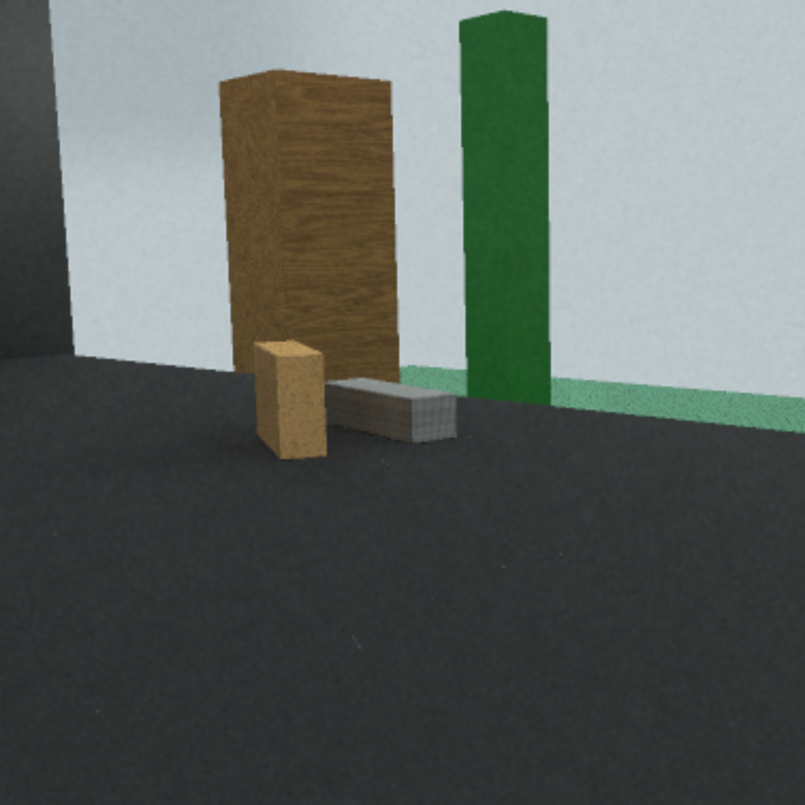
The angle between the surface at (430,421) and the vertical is 0 deg.
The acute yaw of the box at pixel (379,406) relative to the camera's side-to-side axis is 57 deg.
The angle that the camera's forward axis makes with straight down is 82 deg.
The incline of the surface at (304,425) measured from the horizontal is 90 deg.
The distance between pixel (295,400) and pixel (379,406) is 75 millimetres.
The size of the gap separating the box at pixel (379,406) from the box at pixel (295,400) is 29 millimetres.
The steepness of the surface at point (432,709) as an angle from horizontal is 0 deg.
